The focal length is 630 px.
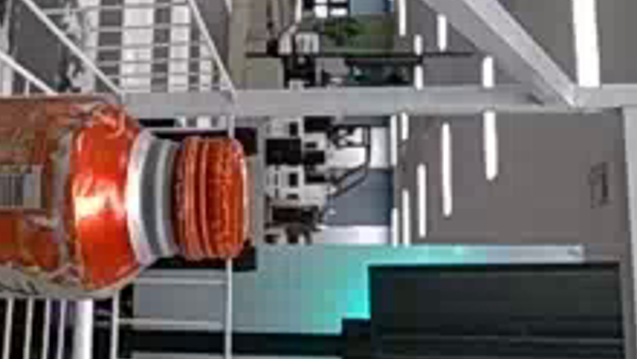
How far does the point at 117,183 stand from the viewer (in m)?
0.17

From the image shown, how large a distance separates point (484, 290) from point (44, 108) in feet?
4.13

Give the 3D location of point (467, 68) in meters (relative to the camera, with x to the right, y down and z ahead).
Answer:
(1.490, -1.135, 6.843)

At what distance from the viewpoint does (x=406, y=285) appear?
4.435ft

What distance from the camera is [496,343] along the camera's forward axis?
4.291ft

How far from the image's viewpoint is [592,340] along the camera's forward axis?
1316mm

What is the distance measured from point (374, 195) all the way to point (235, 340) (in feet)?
23.92

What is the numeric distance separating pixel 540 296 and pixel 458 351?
7.92 inches

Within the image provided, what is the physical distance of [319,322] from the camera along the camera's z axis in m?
1.91

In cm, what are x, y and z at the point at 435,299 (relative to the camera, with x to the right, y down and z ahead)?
(23.7, 25.1, 134.0)

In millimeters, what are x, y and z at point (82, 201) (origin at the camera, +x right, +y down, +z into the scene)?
(-65, 6, 165)

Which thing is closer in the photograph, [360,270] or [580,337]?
[580,337]

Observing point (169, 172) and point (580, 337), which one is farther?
point (580, 337)

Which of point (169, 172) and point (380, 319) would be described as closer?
point (169, 172)

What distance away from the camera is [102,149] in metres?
0.17

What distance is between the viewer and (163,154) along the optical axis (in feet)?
0.61

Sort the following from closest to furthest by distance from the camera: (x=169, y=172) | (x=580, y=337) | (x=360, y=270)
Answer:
1. (x=169, y=172)
2. (x=580, y=337)
3. (x=360, y=270)

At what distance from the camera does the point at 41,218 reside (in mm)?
163

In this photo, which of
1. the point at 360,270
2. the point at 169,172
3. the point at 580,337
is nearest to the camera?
the point at 169,172

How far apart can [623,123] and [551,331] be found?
1.00 m

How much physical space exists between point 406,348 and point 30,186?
47.26 inches

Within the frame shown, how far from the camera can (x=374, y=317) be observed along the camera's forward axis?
52.74 inches

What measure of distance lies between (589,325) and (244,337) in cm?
68.7
